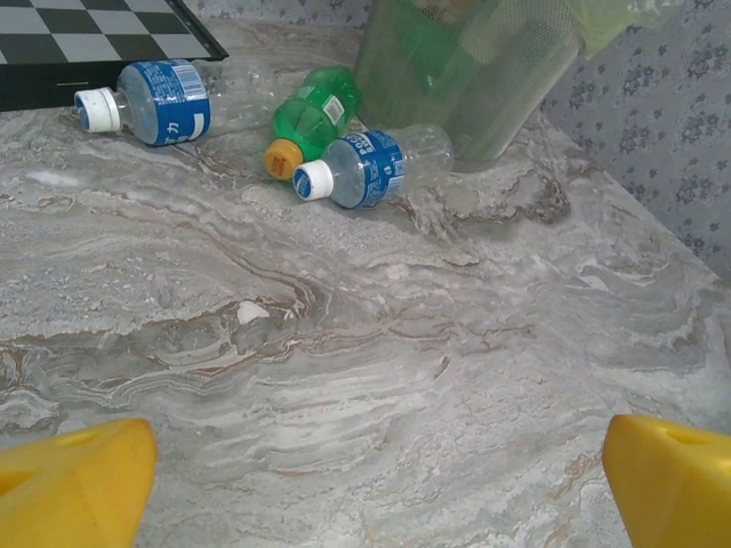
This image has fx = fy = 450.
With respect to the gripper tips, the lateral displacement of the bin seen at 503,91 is 123 millimeters right.
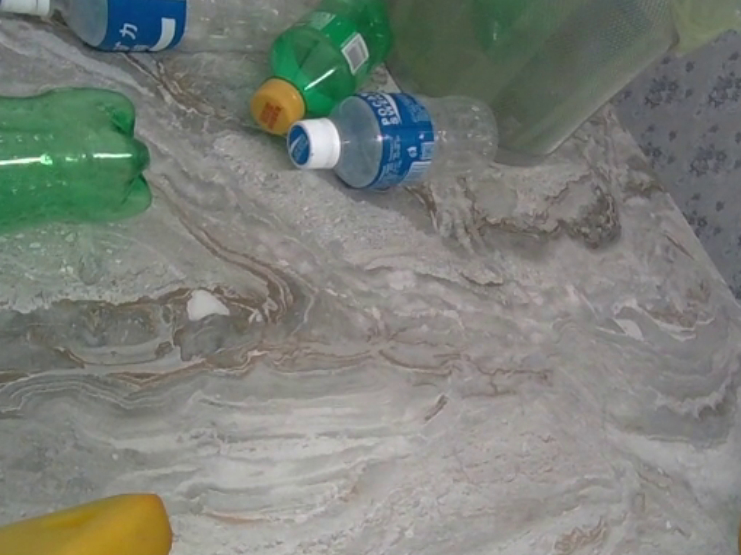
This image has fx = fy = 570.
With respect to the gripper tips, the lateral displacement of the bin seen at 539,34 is 64 millimeters right.
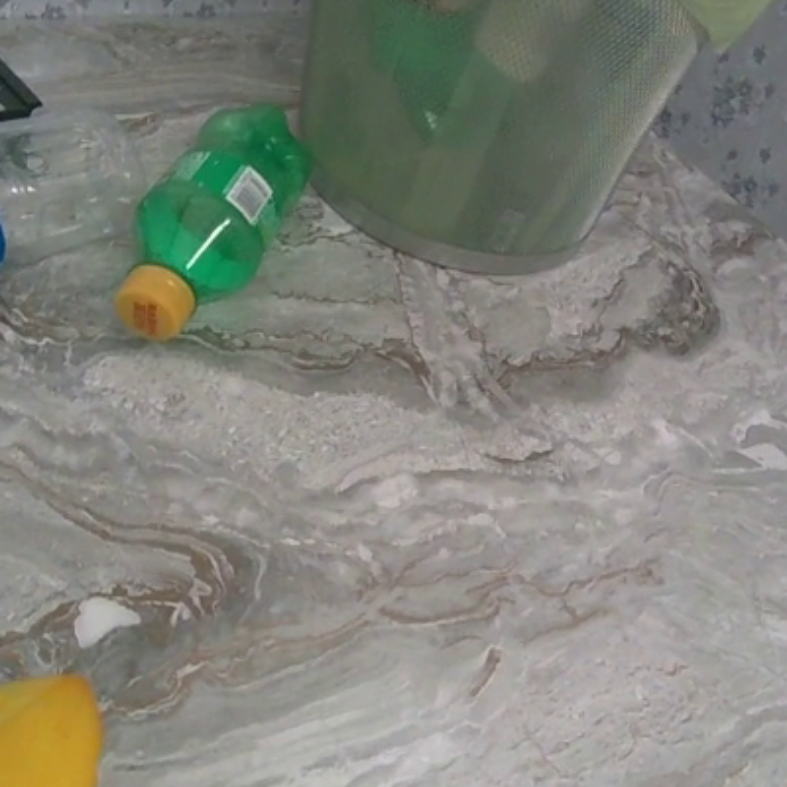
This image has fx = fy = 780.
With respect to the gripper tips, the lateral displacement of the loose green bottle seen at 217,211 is 122 millimeters left.
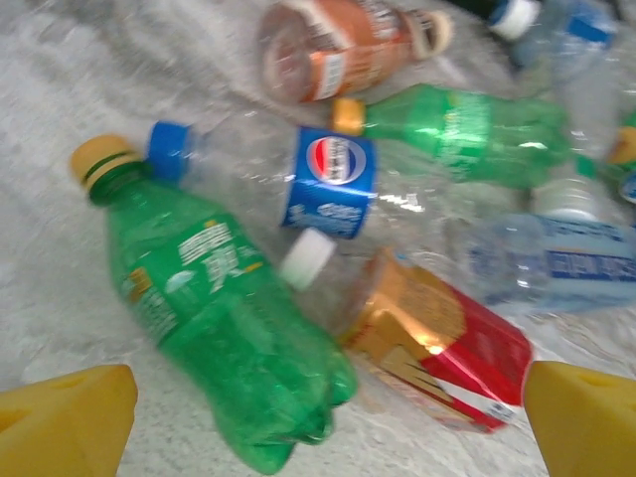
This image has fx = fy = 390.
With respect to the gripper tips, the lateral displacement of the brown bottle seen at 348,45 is 11 millimeters right.
